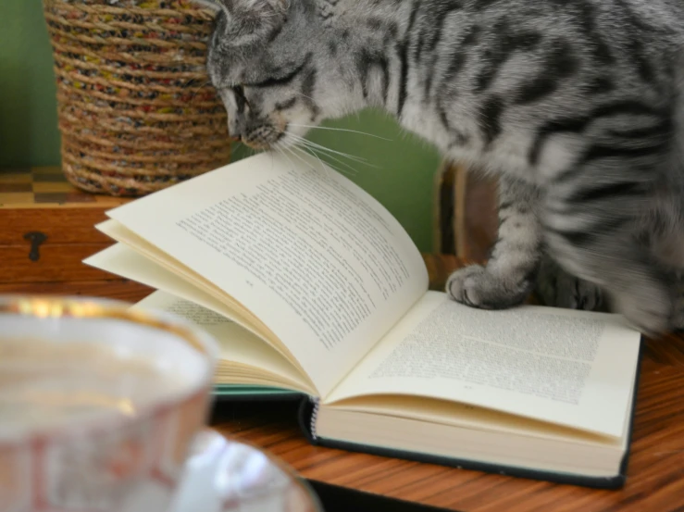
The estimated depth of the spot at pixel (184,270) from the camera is 558 mm.
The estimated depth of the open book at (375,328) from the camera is 617 mm.
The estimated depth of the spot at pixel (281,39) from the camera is 724 mm.
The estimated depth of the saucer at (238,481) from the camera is 379 mm.
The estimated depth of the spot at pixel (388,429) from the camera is 530 mm.
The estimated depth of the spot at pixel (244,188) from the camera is 653 mm.
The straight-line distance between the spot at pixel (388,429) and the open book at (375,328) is 96 mm.
